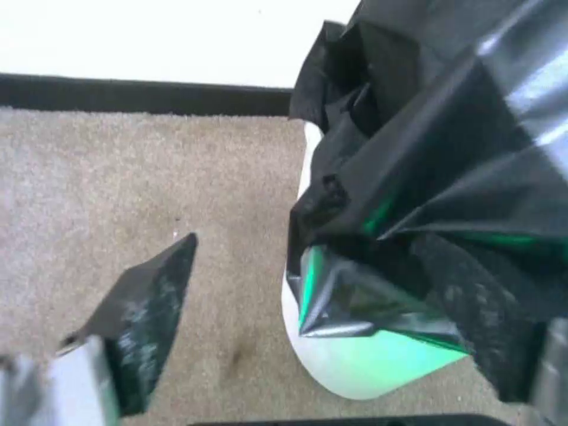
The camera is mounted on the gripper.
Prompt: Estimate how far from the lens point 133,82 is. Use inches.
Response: 20.7 inches

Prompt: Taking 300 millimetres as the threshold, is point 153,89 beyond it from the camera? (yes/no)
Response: yes

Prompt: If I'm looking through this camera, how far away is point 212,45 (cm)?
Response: 51.8 centimetres

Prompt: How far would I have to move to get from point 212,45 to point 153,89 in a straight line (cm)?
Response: 12.8 centimetres

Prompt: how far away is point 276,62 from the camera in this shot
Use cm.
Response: 56.0 centimetres

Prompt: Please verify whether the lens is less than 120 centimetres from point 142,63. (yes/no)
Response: yes

